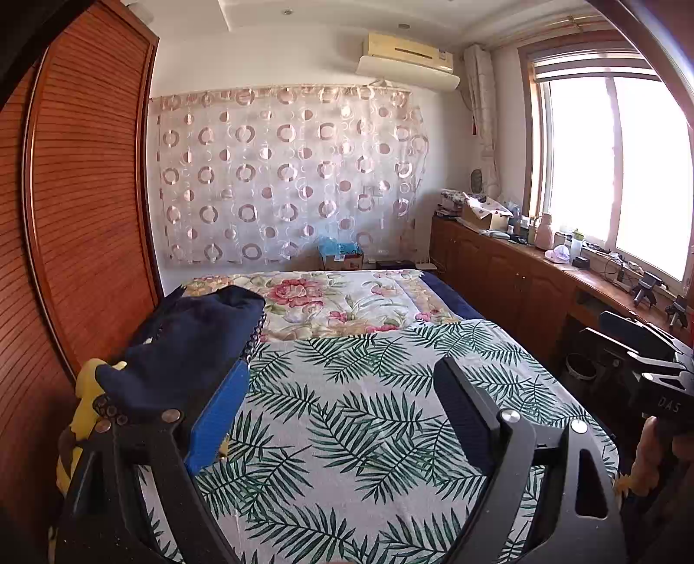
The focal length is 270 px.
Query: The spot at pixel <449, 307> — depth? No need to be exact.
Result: ~1.18 m
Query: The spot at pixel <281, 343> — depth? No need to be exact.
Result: ~0.47 m
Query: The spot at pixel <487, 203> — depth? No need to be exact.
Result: ~1.76 m
